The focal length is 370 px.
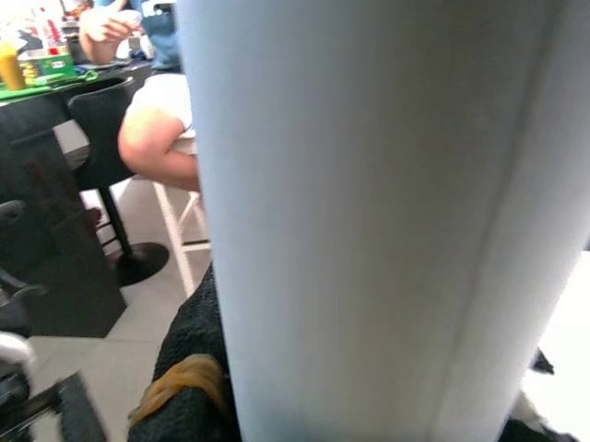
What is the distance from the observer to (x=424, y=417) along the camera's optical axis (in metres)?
0.057

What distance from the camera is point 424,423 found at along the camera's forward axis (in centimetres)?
5.8

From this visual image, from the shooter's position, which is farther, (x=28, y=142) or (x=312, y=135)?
(x=28, y=142)

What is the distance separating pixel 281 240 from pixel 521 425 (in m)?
0.054

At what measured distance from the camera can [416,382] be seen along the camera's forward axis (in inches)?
2.06

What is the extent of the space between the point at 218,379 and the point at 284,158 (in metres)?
0.040

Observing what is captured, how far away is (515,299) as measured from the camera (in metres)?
0.049

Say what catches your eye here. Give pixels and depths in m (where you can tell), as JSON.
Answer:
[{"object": "pale tube", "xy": [386, 212], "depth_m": 0.042}, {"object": "yellow-brown band", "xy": [180, 379]}, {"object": "person", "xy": [157, 120]}]

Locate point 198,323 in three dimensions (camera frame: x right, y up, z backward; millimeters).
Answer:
(-17, -18, -65)

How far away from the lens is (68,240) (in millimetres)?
925

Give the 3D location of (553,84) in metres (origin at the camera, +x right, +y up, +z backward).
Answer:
(0.025, 0.013, -0.036)

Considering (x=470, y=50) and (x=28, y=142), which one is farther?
(x=28, y=142)

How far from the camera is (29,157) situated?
88.6cm

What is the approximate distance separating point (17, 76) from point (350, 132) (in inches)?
53.95

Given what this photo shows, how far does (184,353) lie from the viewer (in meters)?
0.062

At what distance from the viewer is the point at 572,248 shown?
47 millimetres

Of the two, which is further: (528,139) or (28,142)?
(28,142)
